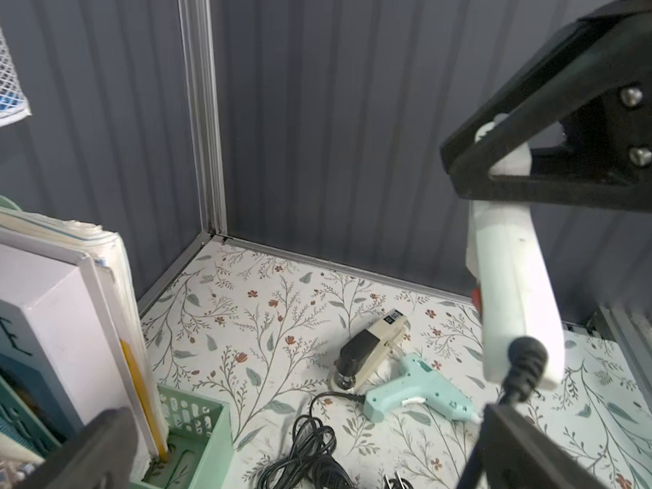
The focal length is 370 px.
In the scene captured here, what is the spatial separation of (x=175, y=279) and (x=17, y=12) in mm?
398

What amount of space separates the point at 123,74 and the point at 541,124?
0.484 metres

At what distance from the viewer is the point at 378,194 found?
66.0 centimetres

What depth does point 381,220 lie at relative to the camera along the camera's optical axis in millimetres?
689

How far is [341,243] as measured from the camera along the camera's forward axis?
29.34 inches

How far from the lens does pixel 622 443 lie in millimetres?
479

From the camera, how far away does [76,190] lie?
408mm

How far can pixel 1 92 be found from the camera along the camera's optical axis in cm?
20.9

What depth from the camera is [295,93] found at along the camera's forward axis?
592 millimetres

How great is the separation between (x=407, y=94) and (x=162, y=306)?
1.578ft

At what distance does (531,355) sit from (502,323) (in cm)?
1.3

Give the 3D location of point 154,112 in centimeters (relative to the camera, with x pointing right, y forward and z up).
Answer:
(-25.4, 51.6, 18.3)

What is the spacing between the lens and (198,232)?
71.0 centimetres

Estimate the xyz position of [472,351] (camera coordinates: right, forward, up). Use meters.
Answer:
(0.210, 0.558, -0.142)

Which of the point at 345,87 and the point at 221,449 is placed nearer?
the point at 221,449

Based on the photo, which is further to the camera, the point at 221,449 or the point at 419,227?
the point at 419,227

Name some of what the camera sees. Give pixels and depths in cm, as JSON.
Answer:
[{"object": "white hot melt glue gun", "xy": [515, 288], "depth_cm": 13.7}]
